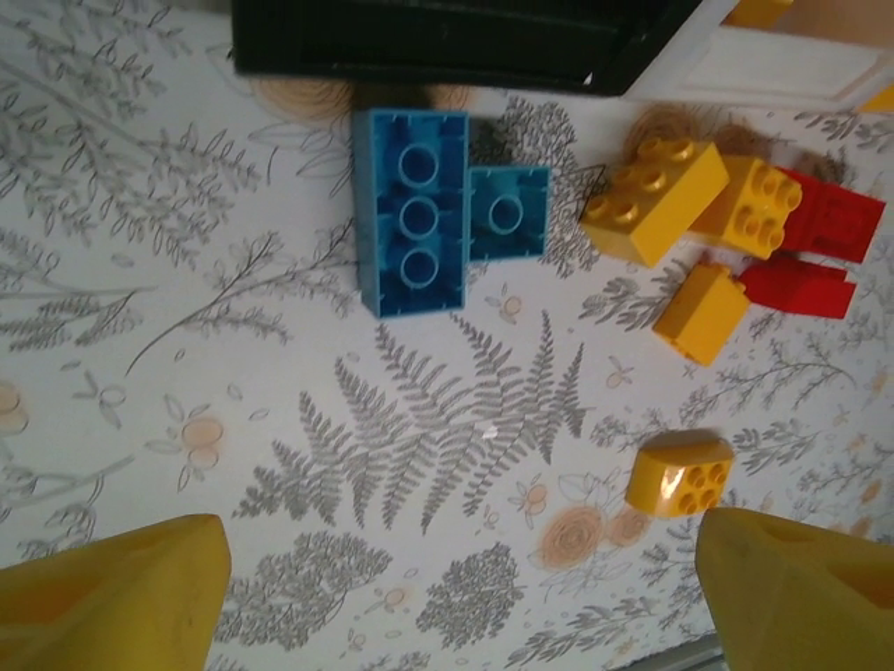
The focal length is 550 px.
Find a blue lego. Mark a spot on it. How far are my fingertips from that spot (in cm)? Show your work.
Where the fingertips would meet: pixel (462, 535), depth ≈ 9.4 cm
Blue lego: pixel (411, 153), depth ≈ 16.8 cm
Ahead = object depth - fingertip depth = 16.8 - 9.4 = 7.4 cm
Right of the fingertips ≈ -1.4 cm
Down from the fingertips ≈ -9.1 cm
Straight-line distance = sqrt(ahead^2 + right^2 + down^2) = sqrt(7.4^2 + (-1.4)^2 + (-9.1)^2) = 11.8 cm
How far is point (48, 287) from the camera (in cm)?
15.6
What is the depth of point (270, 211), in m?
0.174
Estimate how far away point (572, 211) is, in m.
0.221
